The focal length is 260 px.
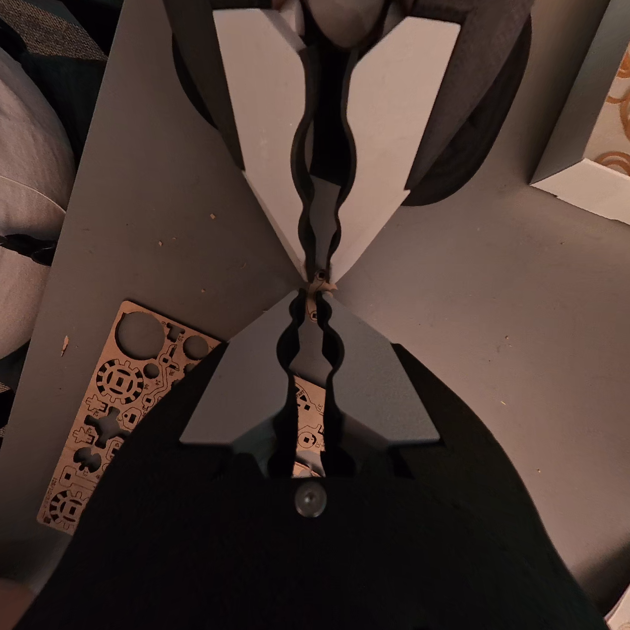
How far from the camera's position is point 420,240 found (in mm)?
165

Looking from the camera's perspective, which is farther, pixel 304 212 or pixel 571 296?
pixel 571 296

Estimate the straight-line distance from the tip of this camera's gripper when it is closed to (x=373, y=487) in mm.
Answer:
113

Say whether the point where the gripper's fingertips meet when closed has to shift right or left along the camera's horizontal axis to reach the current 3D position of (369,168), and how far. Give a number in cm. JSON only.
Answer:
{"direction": "right", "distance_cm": 2.0}

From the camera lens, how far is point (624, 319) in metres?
0.170

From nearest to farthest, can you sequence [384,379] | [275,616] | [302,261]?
[275,616], [384,379], [302,261]

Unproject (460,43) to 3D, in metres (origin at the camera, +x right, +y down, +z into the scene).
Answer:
(0.036, -0.068, 0.066)

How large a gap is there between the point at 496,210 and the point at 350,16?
0.133 meters

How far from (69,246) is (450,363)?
254 mm

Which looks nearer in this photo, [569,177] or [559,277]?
[569,177]

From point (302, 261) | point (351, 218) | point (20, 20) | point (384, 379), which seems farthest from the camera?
point (20, 20)

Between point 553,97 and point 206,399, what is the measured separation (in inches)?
9.56

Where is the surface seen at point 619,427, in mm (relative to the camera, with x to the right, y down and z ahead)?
(204, 75, 178)

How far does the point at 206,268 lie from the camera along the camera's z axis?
16.7 cm

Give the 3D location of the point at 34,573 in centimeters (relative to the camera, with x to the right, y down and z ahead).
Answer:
(-20.0, 18.4, 18.9)

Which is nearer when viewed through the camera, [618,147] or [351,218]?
[351,218]

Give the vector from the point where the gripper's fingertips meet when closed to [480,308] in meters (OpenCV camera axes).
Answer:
(0.108, 0.009, 0.017)

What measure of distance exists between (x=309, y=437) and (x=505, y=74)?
235 millimetres

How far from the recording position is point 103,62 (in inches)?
11.64

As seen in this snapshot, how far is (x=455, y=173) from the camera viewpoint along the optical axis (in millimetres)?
146

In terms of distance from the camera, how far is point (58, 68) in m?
0.280

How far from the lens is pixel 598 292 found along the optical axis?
0.168 m

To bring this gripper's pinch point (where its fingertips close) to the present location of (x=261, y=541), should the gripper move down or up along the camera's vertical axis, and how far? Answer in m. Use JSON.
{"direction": "down", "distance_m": 0.052}

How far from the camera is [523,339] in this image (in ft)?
0.564

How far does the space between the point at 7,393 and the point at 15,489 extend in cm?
34.8

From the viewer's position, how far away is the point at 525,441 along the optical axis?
0.179 metres

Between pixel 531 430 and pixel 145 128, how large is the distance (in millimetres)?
313
